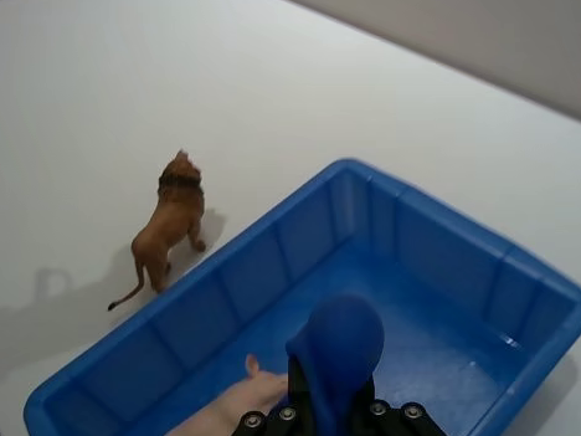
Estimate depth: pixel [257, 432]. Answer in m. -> Around 0.136 m.
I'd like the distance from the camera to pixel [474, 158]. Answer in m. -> Close to 0.420 m.
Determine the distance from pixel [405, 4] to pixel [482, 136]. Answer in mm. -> Estimated: 191 mm.
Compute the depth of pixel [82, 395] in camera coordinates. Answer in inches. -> Around 10.3 in.
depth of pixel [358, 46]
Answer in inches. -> Approximately 22.1 in.
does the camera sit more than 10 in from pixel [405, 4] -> Yes.
